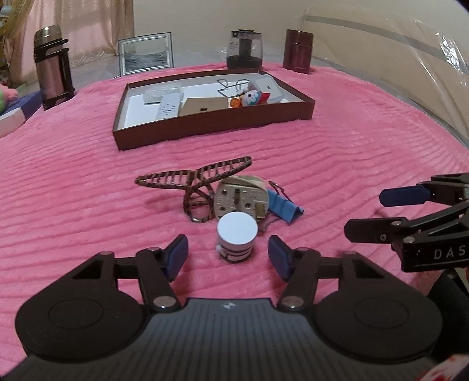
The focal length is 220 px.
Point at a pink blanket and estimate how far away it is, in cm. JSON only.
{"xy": [72, 201], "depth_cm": 21.5}
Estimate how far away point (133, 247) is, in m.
0.175
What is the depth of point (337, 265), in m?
0.087
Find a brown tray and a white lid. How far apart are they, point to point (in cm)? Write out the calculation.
Brown tray: pixel (217, 121), depth ≈ 32.1 cm
White lid: pixel (236, 228), depth ≈ 16.3 cm
Offset across the image ≈ 13.2 cm
Depth offset = 32.1 − 16.3 = 15.8 cm
Total distance = √(offset across the image² + depth offset²) = √(13.2² + 15.8²) = 20.6 cm
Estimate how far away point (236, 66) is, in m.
0.648
